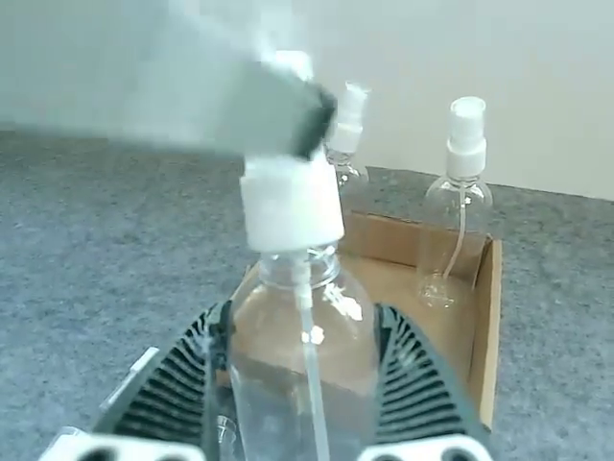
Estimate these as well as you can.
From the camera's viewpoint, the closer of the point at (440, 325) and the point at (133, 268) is the point at (440, 325).
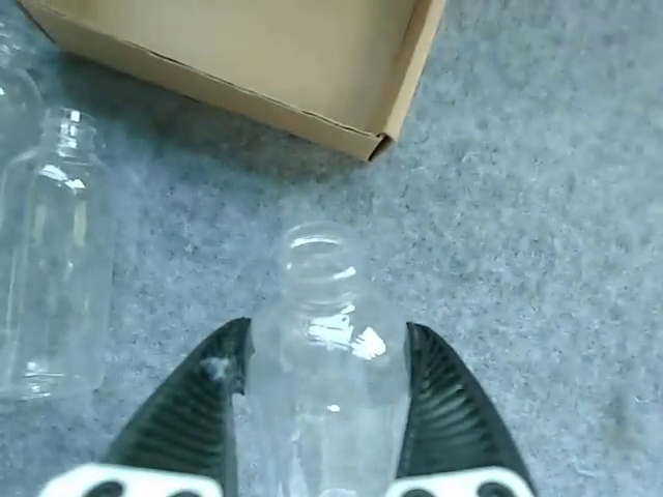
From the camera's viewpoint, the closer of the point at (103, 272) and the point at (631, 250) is the point at (103, 272).
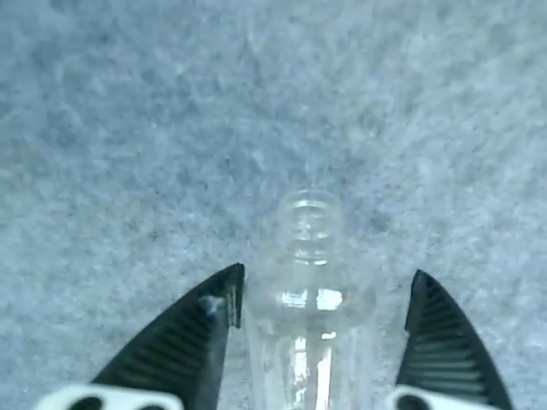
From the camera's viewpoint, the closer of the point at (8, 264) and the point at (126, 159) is the point at (126, 159).
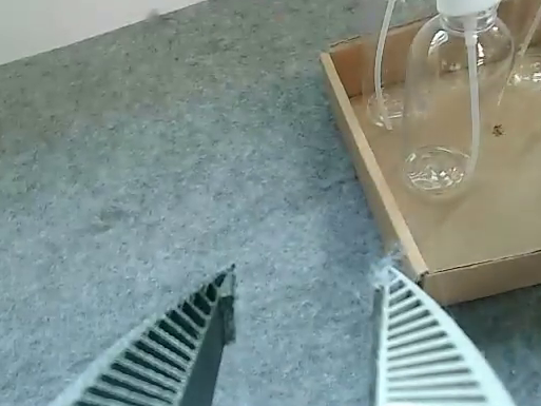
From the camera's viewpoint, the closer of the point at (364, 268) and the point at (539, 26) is the point at (364, 268).
